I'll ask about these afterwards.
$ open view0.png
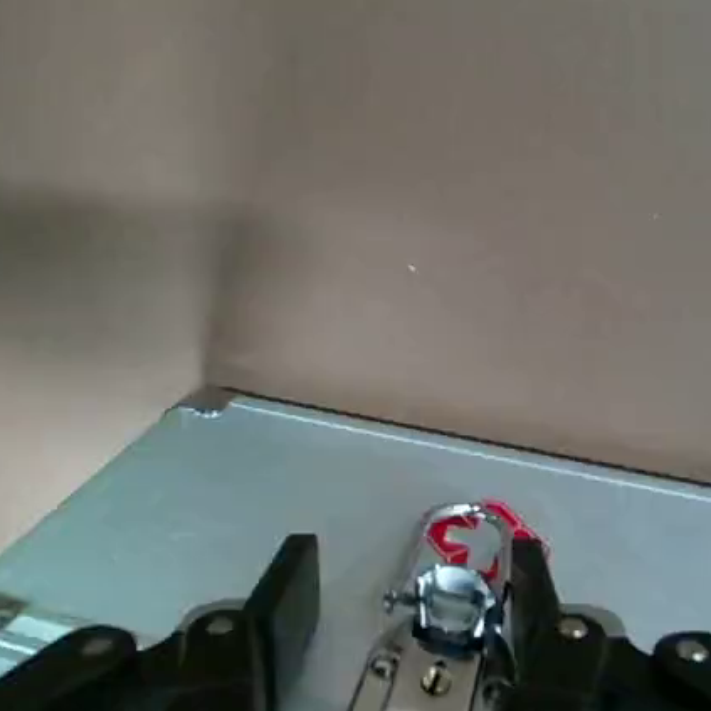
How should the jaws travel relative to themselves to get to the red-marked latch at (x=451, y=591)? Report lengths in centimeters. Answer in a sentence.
The arm brings its fingertips to the red-marked latch at (x=451, y=591) by translating the gripper 0.9 cm to the right, 0.5 cm down and 0.2 cm back.
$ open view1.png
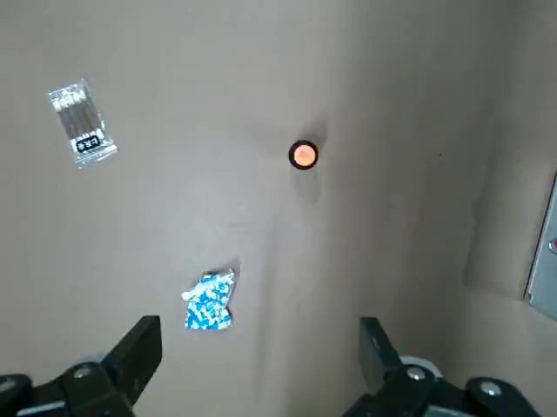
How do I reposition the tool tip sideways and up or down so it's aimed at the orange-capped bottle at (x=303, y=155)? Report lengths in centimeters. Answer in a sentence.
Pointing the fingers straight at the orange-capped bottle at (x=303, y=155) calls for a shift of 3.5 cm to the right and 9.1 cm up.
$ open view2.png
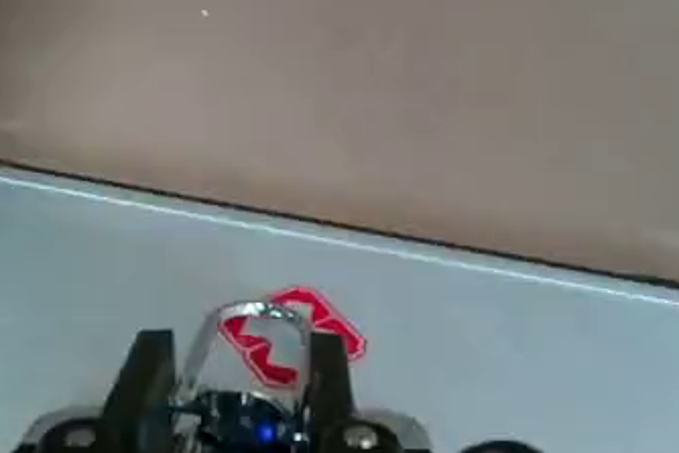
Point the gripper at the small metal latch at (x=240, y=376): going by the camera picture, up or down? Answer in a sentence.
Per the wrist feed, pointing the jaws at the small metal latch at (x=240, y=376) needs a move down.
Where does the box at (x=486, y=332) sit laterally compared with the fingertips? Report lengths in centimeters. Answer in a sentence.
The left/right displacement of the box at (x=486, y=332) relative to the tool tip is 5.8 cm to the right.
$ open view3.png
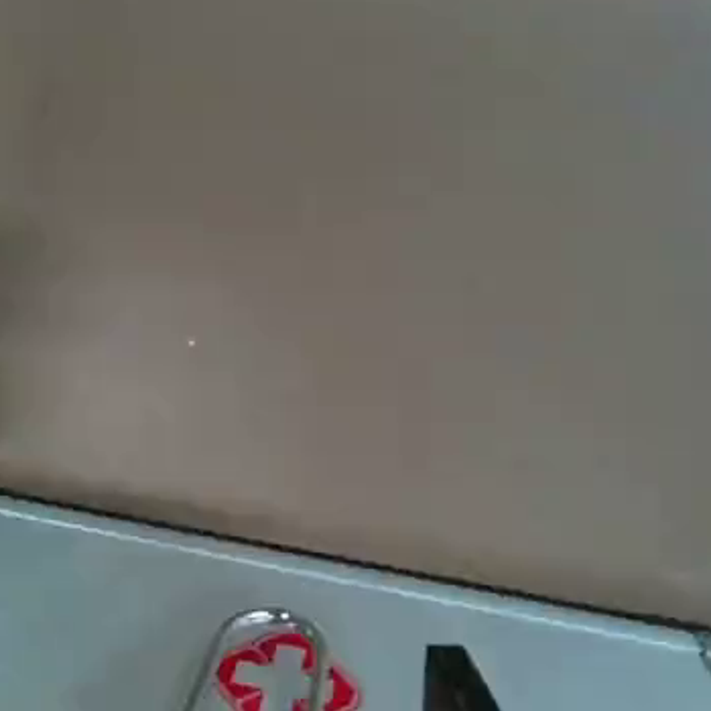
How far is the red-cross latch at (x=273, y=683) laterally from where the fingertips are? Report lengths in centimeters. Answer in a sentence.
The side offset from the fingertips to the red-cross latch at (x=273, y=683) works out to 1.6 cm to the right.
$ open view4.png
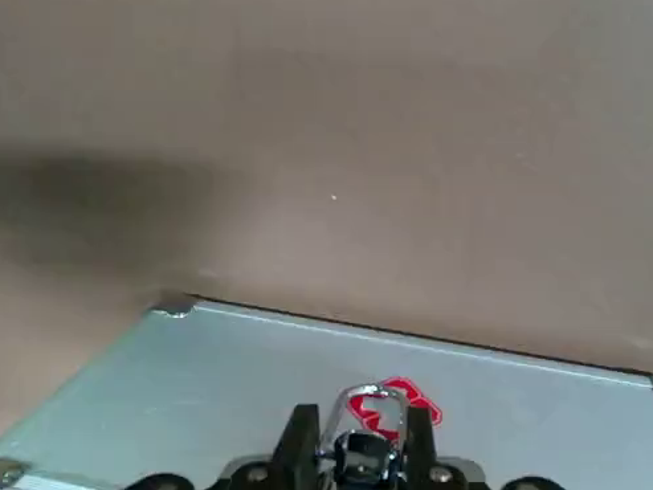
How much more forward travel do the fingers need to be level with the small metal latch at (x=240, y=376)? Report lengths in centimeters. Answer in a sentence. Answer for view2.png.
In the gripper's forward direction, the gap from the tips to the small metal latch at (x=240, y=376) measures 2.0 cm.
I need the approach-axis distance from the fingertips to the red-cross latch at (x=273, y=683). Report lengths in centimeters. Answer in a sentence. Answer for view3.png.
The forward distance from the fingertips along the approach axis to the red-cross latch at (x=273, y=683) is 2.6 cm.
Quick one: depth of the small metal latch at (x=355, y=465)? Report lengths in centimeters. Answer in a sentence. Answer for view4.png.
The distance between the camera and the small metal latch at (x=355, y=465) comes out to 14.2 cm.
